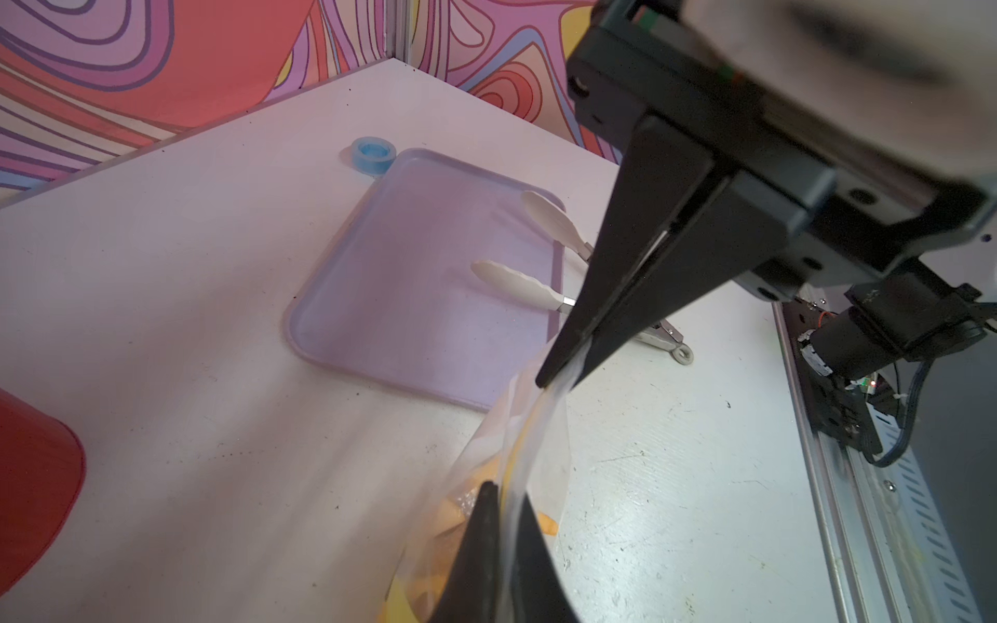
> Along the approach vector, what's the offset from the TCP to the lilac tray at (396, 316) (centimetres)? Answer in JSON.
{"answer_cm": 21.0}
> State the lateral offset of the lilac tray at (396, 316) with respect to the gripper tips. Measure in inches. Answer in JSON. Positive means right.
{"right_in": -3.6}
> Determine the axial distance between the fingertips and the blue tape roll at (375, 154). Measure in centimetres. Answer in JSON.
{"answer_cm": 40.5}
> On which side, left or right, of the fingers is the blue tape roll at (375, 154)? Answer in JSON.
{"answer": "left"}
